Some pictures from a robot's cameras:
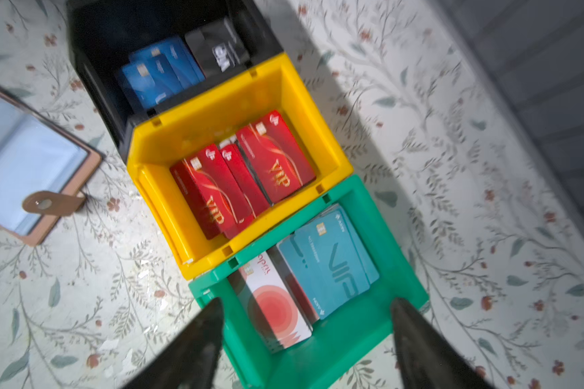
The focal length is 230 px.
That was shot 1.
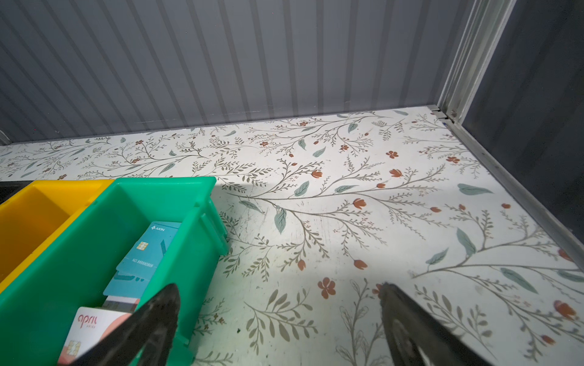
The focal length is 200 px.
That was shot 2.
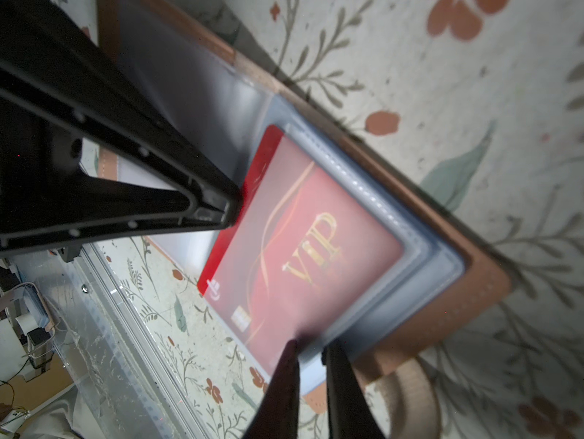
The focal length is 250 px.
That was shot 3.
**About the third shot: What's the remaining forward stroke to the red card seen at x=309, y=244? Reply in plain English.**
Estimated 0.7 centimetres.

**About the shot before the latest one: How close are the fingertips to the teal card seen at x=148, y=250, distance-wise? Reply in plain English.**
18.5 centimetres away.

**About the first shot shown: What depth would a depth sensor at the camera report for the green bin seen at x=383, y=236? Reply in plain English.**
Around 19.5 centimetres.

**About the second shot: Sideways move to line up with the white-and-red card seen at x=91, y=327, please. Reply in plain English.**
Best guess: 15.3 centimetres left.

